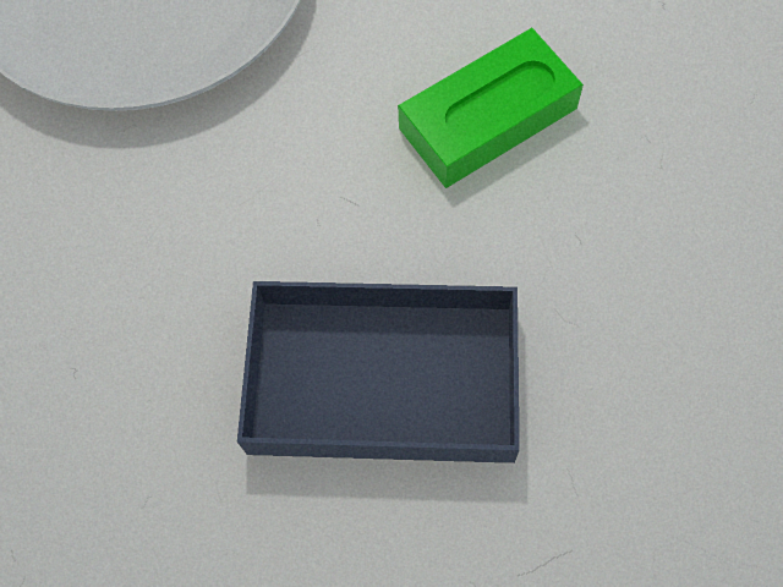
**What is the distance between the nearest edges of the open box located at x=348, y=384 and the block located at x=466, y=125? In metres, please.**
Around 0.063 metres.

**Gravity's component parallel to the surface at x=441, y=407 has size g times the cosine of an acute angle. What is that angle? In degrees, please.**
Around 90 deg.

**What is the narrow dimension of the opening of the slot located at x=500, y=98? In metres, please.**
Around 0.021 metres.

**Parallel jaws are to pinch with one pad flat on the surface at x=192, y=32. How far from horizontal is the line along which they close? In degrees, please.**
Around 90 deg.

